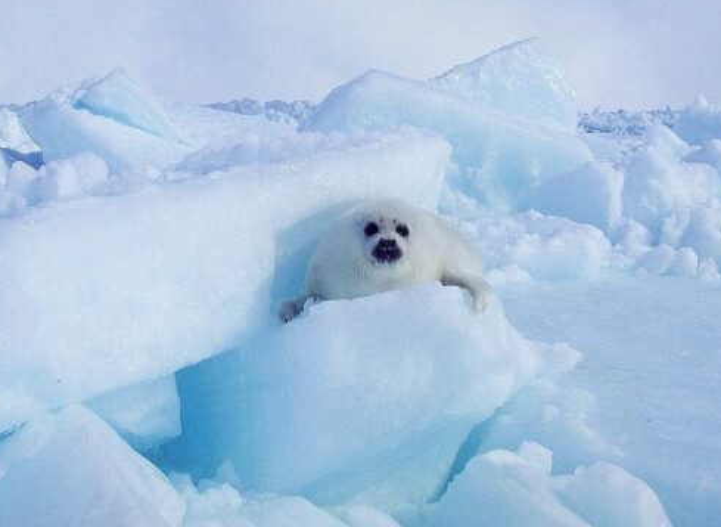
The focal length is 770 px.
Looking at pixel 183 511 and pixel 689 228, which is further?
pixel 689 228

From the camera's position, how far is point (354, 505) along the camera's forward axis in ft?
5.92

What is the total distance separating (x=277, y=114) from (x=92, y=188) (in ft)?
36.1

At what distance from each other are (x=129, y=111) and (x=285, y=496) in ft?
17.7

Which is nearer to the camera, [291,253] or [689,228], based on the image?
[291,253]

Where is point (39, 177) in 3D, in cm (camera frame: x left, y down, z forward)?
(93, -25, 230)

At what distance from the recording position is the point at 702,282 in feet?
11.6

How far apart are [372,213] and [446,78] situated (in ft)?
12.1

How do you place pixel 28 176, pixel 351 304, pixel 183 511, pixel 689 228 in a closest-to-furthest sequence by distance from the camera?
1. pixel 183 511
2. pixel 351 304
3. pixel 28 176
4. pixel 689 228

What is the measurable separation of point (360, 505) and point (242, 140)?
120cm

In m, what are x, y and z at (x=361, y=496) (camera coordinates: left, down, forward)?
(0.00, 0.56, 1.84)

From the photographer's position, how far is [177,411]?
6.30ft

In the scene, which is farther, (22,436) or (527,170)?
(527,170)

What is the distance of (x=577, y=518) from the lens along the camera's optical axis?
1.46 m

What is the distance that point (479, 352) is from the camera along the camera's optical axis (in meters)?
1.76

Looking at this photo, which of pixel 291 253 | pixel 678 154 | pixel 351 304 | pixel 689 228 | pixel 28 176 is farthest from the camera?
pixel 678 154

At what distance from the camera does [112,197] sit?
5.99ft

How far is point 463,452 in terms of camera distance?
2047mm

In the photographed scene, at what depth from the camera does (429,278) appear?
219cm

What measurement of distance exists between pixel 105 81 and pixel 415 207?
4.90 m

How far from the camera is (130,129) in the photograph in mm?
5523

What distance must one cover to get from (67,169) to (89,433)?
2.97ft

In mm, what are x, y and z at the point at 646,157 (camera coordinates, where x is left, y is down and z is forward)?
(-1744, -648, 4574)
